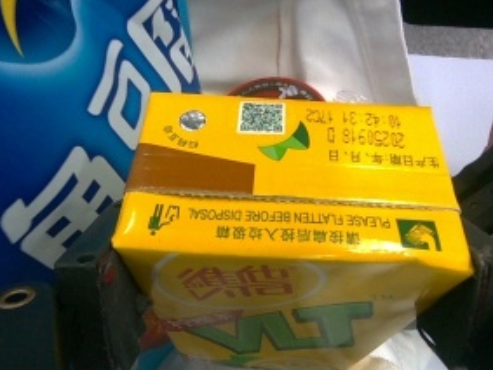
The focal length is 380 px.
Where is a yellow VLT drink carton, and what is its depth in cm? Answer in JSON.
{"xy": [288, 252], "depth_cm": 7.0}
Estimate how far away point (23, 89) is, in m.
0.086
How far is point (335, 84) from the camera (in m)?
0.225
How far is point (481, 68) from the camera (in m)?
0.304
